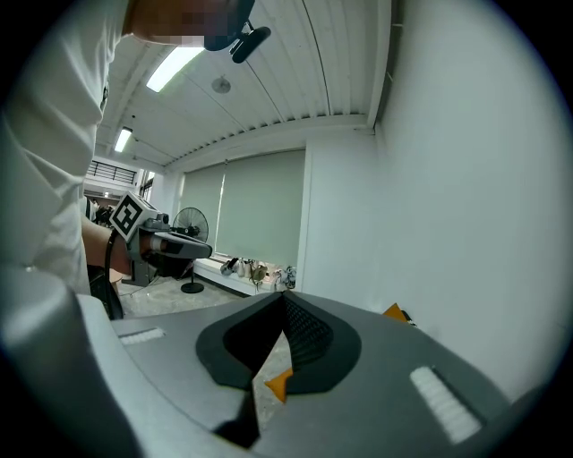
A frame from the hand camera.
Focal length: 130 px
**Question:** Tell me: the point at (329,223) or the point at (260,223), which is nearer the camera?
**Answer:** The point at (329,223)

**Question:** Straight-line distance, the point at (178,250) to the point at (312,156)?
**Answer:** 2.04 m

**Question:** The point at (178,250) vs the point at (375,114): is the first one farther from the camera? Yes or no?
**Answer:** No

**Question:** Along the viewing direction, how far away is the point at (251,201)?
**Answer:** 2.34 m

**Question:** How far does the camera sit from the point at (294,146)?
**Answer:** 2.09 m

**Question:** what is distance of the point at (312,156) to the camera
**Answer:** 1.83 m

